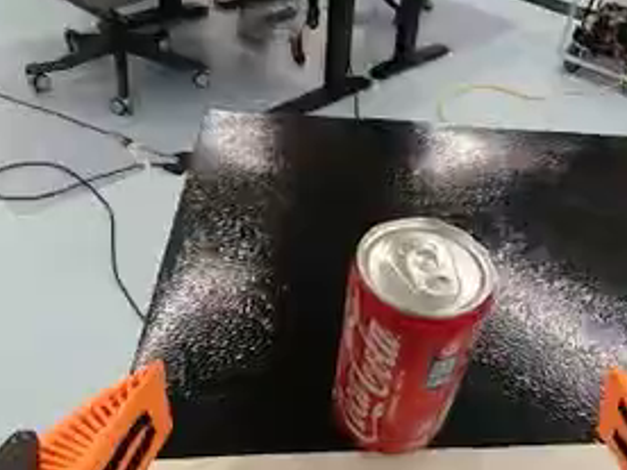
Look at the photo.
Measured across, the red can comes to 0.050 metres.
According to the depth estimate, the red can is 0.204 metres from the camera.
